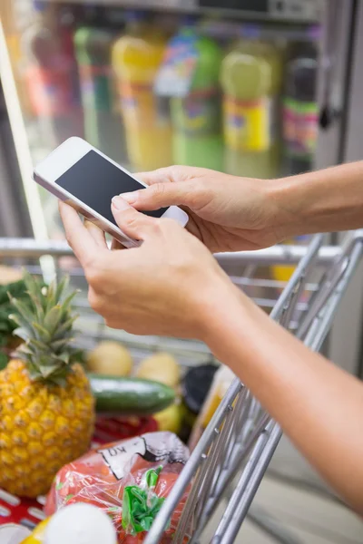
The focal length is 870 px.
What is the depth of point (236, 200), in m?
1.115
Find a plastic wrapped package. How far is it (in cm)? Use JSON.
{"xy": [125, 483], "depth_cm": 106.6}
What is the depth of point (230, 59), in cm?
165.7
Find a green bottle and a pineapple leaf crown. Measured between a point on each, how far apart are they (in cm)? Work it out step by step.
Green bottle: pixel (200, 105), depth ≈ 174.8 cm
Pineapple leaf crown: pixel (46, 329), depth ≈ 114.5 cm
Difference across the image ≈ 46.1 cm
Depth difference = 174.8 - 114.5 = 60.3 cm
Distance = √(difference across the image² + depth difference²) = √(46.1² + 60.3²) = 75.9 cm
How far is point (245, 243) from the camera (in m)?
1.185
